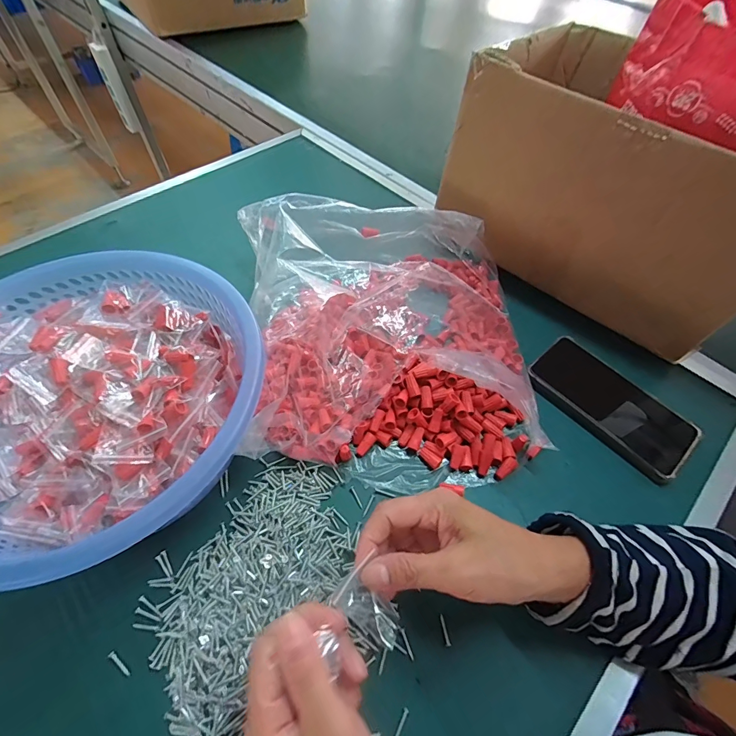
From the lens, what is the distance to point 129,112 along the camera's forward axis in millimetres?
1191

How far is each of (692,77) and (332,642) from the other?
1.705 ft

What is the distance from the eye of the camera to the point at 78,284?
1.207 feet

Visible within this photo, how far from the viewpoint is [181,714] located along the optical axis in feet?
0.85

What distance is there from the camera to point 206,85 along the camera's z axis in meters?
0.87

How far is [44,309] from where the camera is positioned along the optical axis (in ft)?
1.18

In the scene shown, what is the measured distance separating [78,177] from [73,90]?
1.264 ft

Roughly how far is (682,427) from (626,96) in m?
0.35

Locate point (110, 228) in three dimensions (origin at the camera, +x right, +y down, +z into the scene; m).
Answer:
(-0.370, -0.200, 0.551)

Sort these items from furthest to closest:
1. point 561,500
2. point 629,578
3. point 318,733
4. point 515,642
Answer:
point 561,500
point 515,642
point 629,578
point 318,733

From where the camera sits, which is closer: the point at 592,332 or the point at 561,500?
the point at 561,500

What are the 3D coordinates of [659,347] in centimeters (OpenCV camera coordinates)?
(33.5, -2.3, 44.2)

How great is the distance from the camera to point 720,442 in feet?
1.23

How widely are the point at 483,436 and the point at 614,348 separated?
0.683 ft

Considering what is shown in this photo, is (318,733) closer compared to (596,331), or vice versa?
(318,733)

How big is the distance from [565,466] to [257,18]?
47.17 inches

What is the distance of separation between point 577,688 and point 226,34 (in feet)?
4.37

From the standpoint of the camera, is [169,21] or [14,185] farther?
[14,185]

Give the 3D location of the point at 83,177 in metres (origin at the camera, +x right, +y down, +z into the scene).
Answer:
(-1.298, -0.867, 1.754)

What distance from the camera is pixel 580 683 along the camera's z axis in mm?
278

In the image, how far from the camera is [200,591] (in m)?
0.30

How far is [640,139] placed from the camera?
0.33m

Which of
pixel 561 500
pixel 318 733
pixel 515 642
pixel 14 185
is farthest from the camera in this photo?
pixel 14 185
